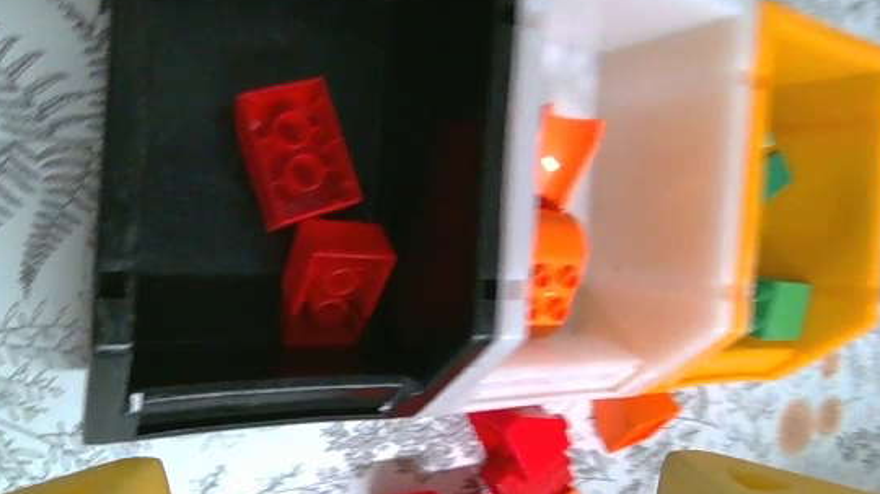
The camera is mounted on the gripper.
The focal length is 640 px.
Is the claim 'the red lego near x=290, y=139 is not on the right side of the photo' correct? Yes.
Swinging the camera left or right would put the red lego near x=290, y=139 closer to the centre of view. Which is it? Left.
